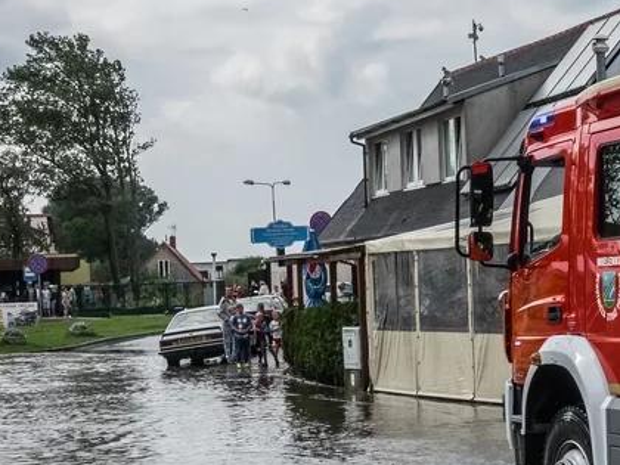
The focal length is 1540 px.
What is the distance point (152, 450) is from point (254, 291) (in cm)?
3481

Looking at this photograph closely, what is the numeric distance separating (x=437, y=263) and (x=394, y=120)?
1710 cm

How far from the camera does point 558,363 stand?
995cm

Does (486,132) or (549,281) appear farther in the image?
(486,132)

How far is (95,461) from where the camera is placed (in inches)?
681

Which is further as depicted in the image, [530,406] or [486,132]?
[486,132]

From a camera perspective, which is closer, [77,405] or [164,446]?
[164,446]

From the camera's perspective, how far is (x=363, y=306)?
1062 inches

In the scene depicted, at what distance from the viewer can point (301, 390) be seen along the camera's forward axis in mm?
27556

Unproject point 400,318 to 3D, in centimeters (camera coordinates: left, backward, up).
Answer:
(-149, -2551, -141)

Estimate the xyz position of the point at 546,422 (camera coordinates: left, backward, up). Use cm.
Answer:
(-164, -1057, -132)

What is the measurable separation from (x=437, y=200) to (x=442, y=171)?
4.70 ft

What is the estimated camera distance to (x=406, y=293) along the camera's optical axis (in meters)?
25.2

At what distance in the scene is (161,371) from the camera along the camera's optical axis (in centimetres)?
3458

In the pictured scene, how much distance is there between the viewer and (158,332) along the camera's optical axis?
59.9m

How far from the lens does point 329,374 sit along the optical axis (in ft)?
95.2

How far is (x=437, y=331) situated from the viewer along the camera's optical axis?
24.3m

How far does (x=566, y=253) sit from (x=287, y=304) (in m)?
25.0

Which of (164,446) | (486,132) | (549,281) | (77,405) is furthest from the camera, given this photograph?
(486,132)

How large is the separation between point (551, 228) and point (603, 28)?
26868 mm

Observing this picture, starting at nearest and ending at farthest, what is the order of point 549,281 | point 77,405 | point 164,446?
1. point 549,281
2. point 164,446
3. point 77,405

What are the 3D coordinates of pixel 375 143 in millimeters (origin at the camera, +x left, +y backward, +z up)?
(-1858, -43733, 2494)

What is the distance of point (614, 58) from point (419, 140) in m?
8.15
